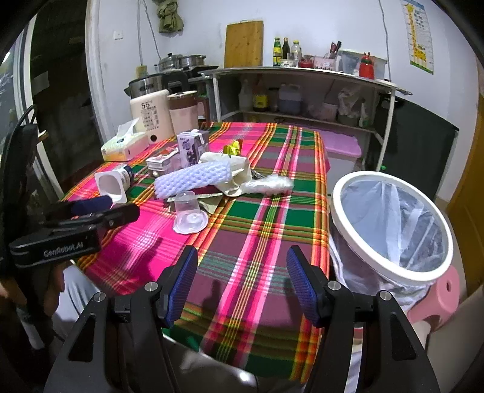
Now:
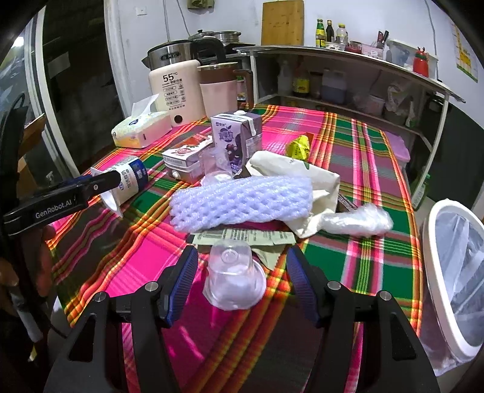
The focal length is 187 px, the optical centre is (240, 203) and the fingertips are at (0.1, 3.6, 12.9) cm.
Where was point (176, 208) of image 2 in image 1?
[157, 185]
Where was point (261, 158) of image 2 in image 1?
[206, 156]
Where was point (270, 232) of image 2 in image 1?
[210, 194]
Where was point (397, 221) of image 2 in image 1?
[305, 185]
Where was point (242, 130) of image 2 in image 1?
[195, 141]
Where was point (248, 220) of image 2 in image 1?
[196, 186]
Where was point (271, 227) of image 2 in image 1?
[212, 192]
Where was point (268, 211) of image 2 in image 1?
[205, 180]
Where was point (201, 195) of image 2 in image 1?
[171, 176]
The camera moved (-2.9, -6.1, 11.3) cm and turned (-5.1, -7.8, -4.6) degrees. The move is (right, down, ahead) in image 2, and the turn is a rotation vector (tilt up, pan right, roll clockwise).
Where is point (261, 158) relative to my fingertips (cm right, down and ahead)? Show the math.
In image 1: (206, 156)
Lens distortion: too large to triangulate
Estimated depth ≈ 17.1 cm
Right of the camera = (x - centre x) · depth / focal length = (261 - 240) · 17.1 / 187 = 1.9 cm
Down from the camera = (y - centre y) · depth / focal length = (158 - 203) · 17.1 / 187 = -4.1 cm
Offset = (right, down, depth) - fingertips = (1.9, -4.1, 17.1) - (0.1, 3.6, 12.9) = (1.8, -7.7, 4.2) cm
Would the fingertips close on that exact spot? no
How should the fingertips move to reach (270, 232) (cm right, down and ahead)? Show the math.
In image 1: (210, 194)
Lens distortion: small
Without the rotation = (210, 194) rotated by (5.1, 7.8, 4.6) degrees = (237, 176)
Shift in y = 176 - 232 = -56 px
Pixels from centre = 176 - 203 = -27 px
Depth = (focal length · move down - pixels from centre · move ahead) / shift = (187 · (-6.1) - (-27) · 11.3) / (-56) = (-1140.7 - (-305.1)) / (-56) = -835.6 / (-56) = 14.9 cm
Right of the camera = (x - centre x) · depth / focal length = (270 - 240) · 14.9 / 187 = 2.4 cm
Down from the camera = (y - centre y) · depth / focal length = (232 - 203) · 14.9 / 187 = 2.3 cm
Offset = (right, down, depth) - fingertips = (2.4, 2.3, 14.9) - (0.1, 3.6, 12.9) = (2.3, -1.3, 2.0) cm
Would the fingertips close on that exact spot? no
